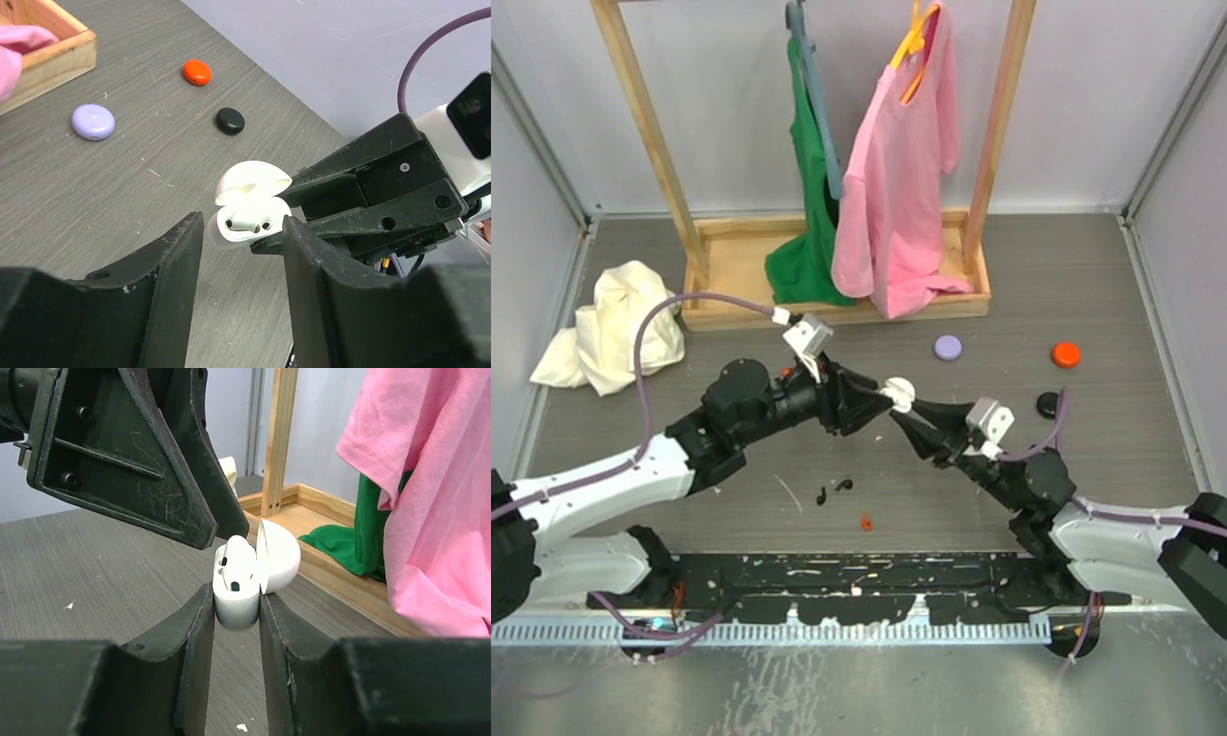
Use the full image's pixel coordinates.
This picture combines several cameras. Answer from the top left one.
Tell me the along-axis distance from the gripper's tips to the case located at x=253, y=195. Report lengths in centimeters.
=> 1.4 centimetres
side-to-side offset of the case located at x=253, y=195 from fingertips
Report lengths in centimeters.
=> right 0.6 centimetres
